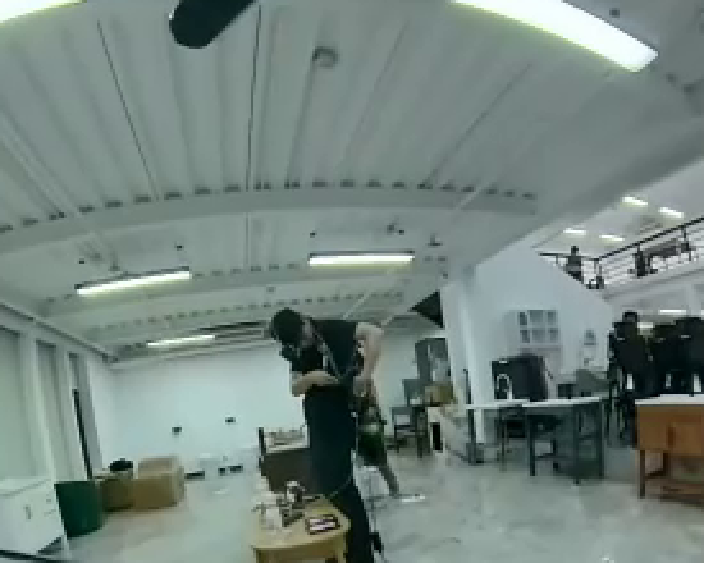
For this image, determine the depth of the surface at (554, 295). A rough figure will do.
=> The surface at (554, 295) sits 518 cm from the camera.
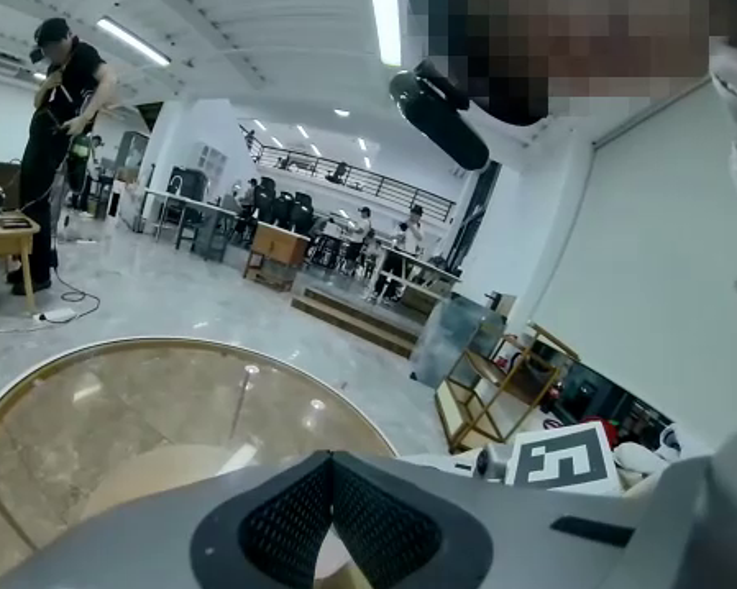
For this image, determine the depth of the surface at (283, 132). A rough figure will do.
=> The surface at (283, 132) sits 424 cm from the camera.
